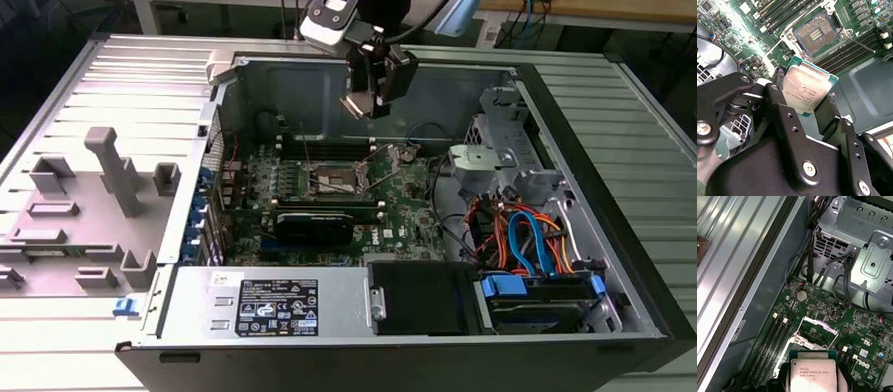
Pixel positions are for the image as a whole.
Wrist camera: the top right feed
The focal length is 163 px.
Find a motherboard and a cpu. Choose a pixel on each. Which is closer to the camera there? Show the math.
Motherboard: at (731, 24), depth ~ 25.6 cm
Cpu: at (807, 88), depth ~ 14.7 cm
Comparison: 14.7 < 25.6
Closer to the camera: cpu
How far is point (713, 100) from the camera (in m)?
0.08
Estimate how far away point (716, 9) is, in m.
0.24
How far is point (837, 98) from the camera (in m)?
0.27
